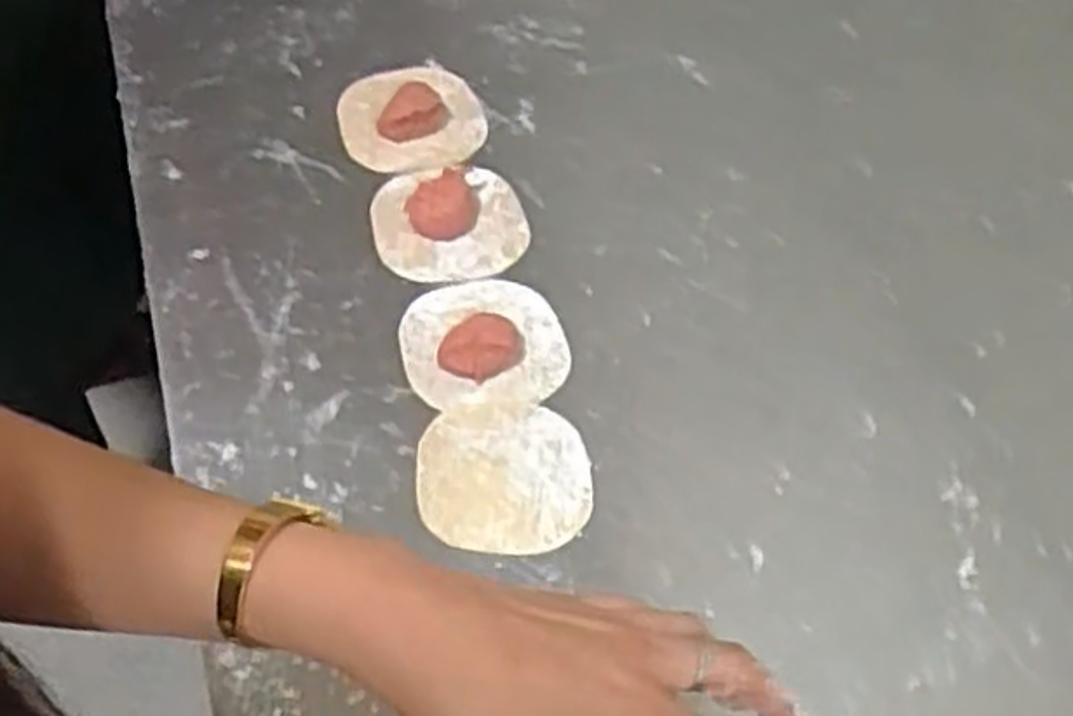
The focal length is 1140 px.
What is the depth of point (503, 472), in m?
0.541
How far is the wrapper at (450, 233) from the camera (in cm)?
61.0
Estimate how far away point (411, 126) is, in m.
0.643
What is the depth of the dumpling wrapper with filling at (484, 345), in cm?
57.0
